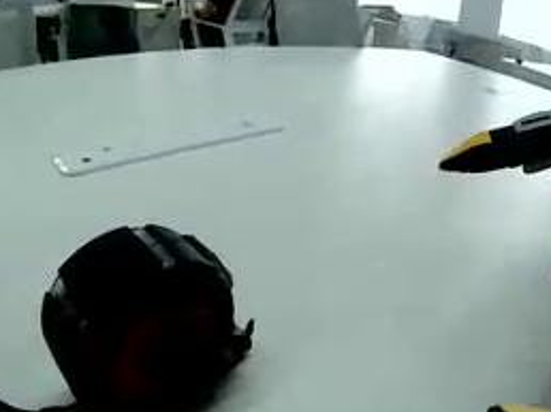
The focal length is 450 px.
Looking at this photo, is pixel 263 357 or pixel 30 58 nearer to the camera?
pixel 263 357

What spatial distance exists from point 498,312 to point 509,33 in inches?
219.59

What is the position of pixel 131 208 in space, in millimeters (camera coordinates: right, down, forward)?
(-122, 2, 371)

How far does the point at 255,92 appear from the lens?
30.25 inches

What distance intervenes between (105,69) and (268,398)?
0.81 metres

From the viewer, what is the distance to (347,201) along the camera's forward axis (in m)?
0.43

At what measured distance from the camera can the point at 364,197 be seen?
17.23 inches

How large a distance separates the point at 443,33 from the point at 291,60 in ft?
15.48

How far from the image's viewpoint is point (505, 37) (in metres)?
4.75

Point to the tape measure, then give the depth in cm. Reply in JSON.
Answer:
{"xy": [142, 325], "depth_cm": 16.4}

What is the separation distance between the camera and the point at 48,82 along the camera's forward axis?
2.383 feet

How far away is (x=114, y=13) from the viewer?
253.1cm

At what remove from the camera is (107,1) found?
8.080ft

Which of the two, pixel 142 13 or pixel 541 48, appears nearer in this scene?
pixel 142 13

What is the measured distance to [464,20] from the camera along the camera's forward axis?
5.03 m

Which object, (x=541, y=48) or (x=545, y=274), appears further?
(x=541, y=48)

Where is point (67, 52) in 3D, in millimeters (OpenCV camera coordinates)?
(-1363, -1016, 2641)

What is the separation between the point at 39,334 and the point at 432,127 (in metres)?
0.66
